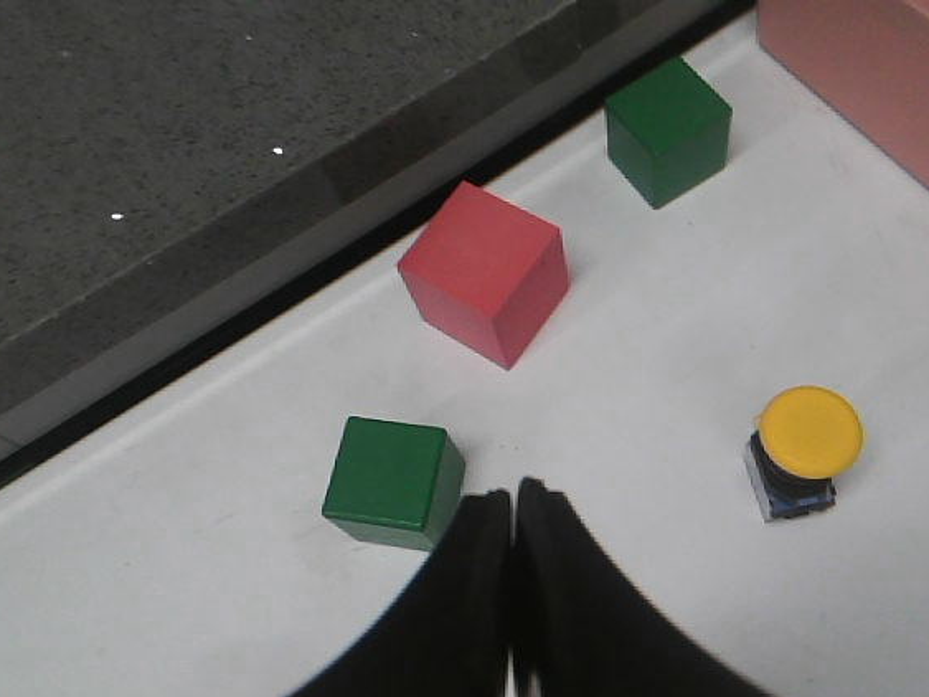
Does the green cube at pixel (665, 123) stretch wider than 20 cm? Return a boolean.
false
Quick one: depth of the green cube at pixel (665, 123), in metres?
approx. 0.415 m
